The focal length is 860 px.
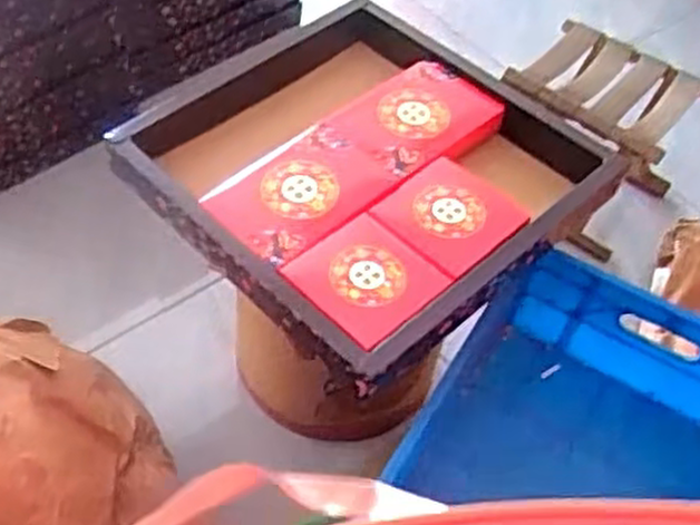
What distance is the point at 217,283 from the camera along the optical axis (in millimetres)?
1467

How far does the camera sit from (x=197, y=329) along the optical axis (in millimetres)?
1378

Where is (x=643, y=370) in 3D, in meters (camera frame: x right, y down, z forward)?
(0.344, 0.128, 1.058)

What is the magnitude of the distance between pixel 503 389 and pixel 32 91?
3.102ft

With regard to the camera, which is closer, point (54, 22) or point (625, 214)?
point (54, 22)

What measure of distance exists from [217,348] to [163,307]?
14.7cm

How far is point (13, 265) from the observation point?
4.763 feet

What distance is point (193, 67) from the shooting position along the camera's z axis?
1.748 metres

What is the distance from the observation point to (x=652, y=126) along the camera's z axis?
145.7 cm

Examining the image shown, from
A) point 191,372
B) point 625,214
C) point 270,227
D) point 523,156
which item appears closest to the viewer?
point 270,227

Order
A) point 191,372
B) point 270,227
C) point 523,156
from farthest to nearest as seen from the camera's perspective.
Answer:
point 191,372
point 523,156
point 270,227

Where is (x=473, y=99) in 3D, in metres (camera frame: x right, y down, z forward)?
(0.156, -0.209, 1.126)

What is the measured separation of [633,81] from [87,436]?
1.076 m

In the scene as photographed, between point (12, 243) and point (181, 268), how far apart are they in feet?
0.996

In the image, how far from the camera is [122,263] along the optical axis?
4.834 ft

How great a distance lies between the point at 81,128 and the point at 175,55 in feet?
0.831

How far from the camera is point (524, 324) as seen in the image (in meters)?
1.111

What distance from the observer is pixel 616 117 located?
1.469 m

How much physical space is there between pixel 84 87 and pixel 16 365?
2.374 feet

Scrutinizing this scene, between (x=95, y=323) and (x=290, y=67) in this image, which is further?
(x=95, y=323)

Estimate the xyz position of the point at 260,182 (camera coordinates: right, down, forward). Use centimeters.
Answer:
(-10.4, -9.3, 98.4)

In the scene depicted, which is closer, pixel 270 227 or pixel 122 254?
pixel 270 227

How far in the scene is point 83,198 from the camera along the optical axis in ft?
4.960
